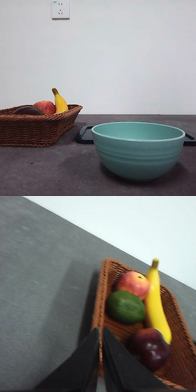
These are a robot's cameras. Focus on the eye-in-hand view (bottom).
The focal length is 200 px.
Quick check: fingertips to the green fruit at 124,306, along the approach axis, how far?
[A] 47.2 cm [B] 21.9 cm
[B]
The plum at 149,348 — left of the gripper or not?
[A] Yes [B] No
[B]
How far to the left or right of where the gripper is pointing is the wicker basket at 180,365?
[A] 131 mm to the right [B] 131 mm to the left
[A]
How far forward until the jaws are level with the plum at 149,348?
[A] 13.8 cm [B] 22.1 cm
[A]
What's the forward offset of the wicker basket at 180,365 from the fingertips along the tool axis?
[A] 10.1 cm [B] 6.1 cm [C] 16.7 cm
[C]
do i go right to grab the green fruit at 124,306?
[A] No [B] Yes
[B]
